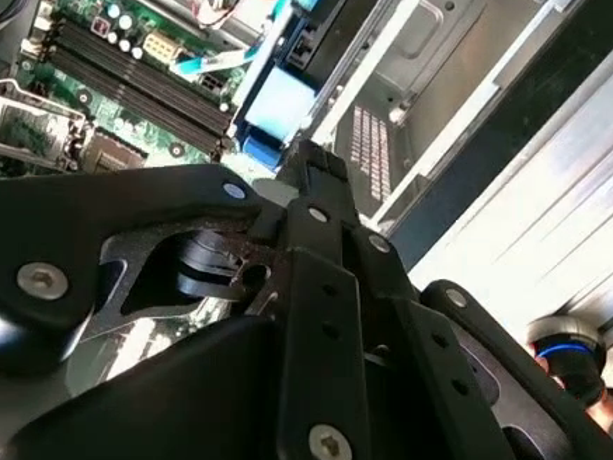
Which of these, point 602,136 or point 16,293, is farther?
point 602,136

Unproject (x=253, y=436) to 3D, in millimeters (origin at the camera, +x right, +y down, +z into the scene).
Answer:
(-7, 26, 69)

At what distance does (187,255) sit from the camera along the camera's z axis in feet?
0.371

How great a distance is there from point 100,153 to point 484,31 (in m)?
0.278

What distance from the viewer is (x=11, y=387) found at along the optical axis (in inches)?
2.67

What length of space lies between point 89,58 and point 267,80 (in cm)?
19.4

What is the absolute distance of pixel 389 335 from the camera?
101 millimetres

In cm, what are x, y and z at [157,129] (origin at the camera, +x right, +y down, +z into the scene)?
(-10.8, -7.3, 39.6)

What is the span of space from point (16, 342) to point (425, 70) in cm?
34.5

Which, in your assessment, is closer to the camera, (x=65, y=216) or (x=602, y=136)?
(x=65, y=216)

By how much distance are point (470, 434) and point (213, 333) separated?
0.039m

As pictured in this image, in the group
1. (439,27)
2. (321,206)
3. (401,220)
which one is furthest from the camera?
(439,27)

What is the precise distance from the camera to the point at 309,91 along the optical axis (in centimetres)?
22.5

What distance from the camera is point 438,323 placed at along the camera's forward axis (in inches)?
4.02

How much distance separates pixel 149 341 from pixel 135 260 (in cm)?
40.5

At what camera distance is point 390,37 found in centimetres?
21.4

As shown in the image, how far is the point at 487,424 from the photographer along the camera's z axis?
0.082m

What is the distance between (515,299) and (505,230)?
0.068 metres

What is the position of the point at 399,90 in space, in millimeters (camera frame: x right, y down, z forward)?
(63, -95, 377)

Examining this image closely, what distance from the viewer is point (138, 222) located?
0.092 m

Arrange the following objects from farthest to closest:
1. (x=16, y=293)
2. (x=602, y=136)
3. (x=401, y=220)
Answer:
(x=602, y=136)
(x=401, y=220)
(x=16, y=293)

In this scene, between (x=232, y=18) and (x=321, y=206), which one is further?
(x=232, y=18)

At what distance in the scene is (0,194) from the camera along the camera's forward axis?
79 millimetres
